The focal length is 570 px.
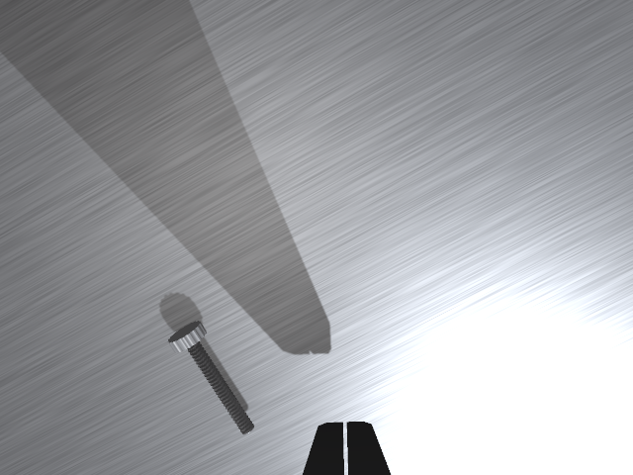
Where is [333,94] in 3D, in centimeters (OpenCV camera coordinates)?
(0.3, -2.6, 10.4)

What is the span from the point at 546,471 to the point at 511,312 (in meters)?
0.04

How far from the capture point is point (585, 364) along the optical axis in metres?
0.12

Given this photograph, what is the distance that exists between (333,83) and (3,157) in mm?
63

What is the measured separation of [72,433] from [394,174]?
0.09m

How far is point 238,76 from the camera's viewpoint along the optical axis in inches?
4.08

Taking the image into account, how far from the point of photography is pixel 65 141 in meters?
0.11

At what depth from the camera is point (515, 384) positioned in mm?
118

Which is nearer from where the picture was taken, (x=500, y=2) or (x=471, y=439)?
(x=500, y=2)

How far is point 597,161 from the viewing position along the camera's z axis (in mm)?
106

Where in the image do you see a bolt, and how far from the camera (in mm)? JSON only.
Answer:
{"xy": [210, 370], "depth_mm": 114}

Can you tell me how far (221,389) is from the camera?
115 mm

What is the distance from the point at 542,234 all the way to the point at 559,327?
0.02 metres

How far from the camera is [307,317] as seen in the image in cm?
11.6

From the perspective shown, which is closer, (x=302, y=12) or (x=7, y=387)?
(x=302, y=12)

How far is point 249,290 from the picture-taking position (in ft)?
0.38

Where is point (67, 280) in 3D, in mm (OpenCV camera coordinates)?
(-49, 8, 115)
